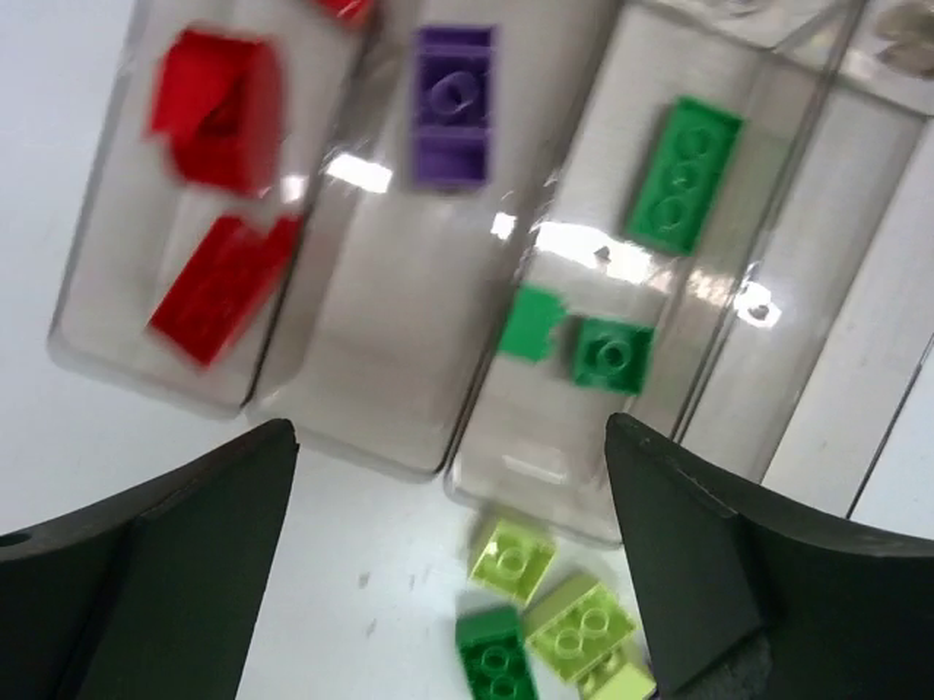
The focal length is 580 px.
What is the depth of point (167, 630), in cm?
8.6
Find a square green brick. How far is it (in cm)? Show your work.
Location: (615, 349)
Edge pixels: (575, 349), (650, 362)
Apparent size = √((650 - 575)² + (362 - 349)²) = 76 px
Physical size ≈ 3.3 cm
Distance = focal length · physical size / apparent size = 580 · 3.3 / 76 = 25.2 cm
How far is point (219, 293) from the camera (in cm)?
24.5
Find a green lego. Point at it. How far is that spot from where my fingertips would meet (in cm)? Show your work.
Where the fingertips would meet: pixel (449, 428), depth ≈ 14.9 cm
Green lego: pixel (666, 222), depth ≈ 26.0 cm
Forward = object depth - fingertip depth = 26.0 - 14.9 = 11.1 cm
Right of the fingertips ≈ 9.4 cm
Down from the fingertips ≈ -7.9 cm
Straight-line distance = √(forward² + right² + down²) = √(11.1² + 9.4² + (-7.9)²) = 16.6 cm
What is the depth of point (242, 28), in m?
0.253
